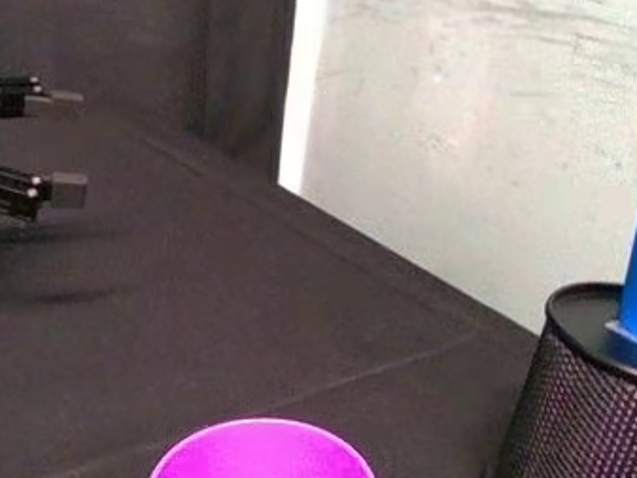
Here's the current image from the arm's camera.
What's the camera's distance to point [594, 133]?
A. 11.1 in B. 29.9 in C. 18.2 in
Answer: B
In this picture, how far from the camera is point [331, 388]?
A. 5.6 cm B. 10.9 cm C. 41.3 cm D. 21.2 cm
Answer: C
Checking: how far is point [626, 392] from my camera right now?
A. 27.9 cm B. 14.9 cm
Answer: A
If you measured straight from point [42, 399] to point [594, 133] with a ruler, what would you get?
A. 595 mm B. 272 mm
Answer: A
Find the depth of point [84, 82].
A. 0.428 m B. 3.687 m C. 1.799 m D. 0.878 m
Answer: D
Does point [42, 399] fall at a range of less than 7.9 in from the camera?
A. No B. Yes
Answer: A
